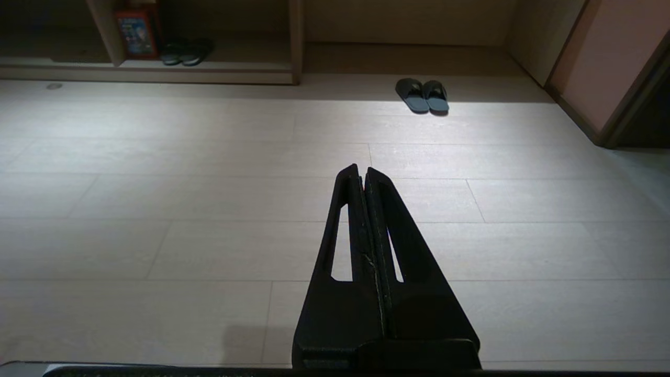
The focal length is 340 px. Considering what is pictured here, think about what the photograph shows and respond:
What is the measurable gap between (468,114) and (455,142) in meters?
0.235

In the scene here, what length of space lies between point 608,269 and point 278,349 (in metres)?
0.879

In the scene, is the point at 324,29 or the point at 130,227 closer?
the point at 130,227

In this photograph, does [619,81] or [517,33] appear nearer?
[619,81]

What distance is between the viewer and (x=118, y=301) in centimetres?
78.2

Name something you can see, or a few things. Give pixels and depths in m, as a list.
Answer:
- slippers (418,95): 1.526 m

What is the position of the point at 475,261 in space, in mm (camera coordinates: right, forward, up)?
(372, 900, -193)

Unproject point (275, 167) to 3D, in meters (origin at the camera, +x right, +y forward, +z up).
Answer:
(-0.207, 1.159, 0.074)

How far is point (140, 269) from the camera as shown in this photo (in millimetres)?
845

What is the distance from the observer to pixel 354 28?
1.924m

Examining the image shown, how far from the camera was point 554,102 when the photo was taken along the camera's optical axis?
1.545m

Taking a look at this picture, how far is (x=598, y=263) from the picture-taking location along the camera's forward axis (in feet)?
2.963

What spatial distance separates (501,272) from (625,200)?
0.581m

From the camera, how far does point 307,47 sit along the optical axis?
6.278 feet

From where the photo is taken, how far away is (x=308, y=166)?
1170mm

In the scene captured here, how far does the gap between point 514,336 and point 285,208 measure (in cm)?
67.7

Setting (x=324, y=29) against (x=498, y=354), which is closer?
(x=498, y=354)

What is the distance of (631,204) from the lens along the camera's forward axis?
3.515 ft
